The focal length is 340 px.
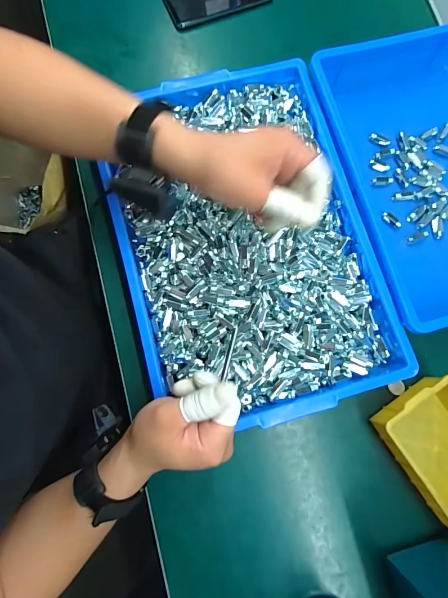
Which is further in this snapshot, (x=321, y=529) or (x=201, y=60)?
(x=201, y=60)

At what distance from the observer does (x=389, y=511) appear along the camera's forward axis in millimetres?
385

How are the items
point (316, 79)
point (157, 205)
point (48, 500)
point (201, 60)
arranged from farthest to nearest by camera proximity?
point (201, 60), point (316, 79), point (48, 500), point (157, 205)

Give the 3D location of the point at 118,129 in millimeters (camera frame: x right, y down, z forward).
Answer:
(-92, -148, 296)

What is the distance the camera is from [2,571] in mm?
321

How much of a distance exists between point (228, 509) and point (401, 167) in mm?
487

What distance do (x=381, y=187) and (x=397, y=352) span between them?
21.9cm

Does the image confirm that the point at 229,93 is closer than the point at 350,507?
No

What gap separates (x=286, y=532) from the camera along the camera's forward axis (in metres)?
0.381

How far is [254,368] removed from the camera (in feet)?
1.276

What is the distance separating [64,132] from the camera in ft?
1.028

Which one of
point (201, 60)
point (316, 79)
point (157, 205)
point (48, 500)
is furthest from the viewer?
point (201, 60)

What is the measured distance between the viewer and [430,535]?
1.250 ft

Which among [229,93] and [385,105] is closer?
[229,93]

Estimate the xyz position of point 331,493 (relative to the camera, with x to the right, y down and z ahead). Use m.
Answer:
(0.124, 0.225, 0.393)

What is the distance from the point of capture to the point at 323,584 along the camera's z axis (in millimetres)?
378

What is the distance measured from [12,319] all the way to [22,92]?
0.203 meters

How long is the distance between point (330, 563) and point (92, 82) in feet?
1.786

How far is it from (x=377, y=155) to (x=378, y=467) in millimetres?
398

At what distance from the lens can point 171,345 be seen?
0.383 meters

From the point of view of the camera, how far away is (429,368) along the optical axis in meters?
0.435

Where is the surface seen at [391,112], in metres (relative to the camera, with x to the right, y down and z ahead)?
(0.263, -0.293, 0.534)

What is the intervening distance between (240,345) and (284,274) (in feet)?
0.315
